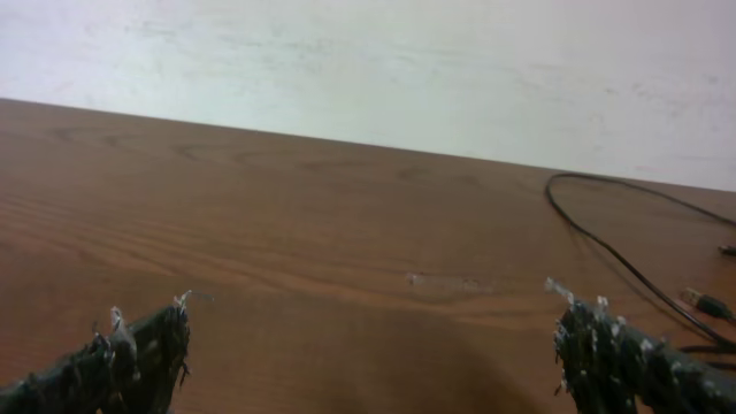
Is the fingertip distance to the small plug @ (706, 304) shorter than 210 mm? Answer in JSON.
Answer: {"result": false}
